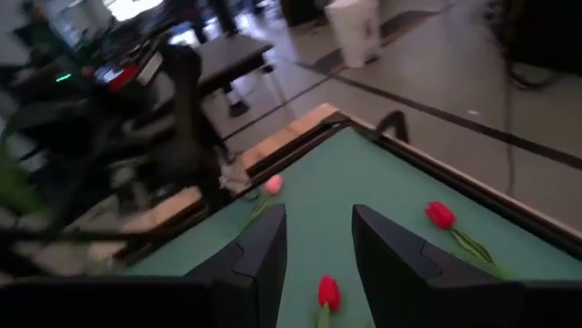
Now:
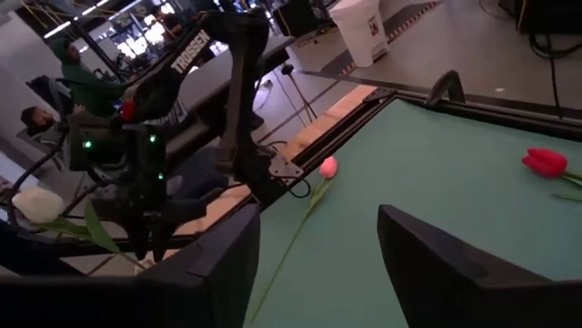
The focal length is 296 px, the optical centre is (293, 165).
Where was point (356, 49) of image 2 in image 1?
[349, 49]
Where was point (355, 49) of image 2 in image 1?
[347, 49]
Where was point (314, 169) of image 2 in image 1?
[261, 183]
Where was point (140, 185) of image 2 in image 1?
moved
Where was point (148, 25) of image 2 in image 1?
out of view
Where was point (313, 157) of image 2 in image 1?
[265, 170]
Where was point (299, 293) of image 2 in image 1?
hidden
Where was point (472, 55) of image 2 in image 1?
[456, 73]
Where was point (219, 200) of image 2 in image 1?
[173, 199]
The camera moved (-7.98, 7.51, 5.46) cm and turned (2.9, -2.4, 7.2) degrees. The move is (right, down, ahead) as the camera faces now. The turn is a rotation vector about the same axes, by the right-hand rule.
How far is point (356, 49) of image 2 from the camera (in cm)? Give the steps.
Match in image 1: (349, 49)
Lens distortion: small
With the camera's turn undone = (349, 49) rotated by (-2.9, 2.4, -7.2) degrees = (347, 58)
Disparity in x = 347 - 356 = -9 px, too small to triangulate
Estimated depth: about 290.5 cm
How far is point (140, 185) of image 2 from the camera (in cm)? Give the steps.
Match in image 1: it moved, so can't triangulate
Estimated depth: about 39.9 cm
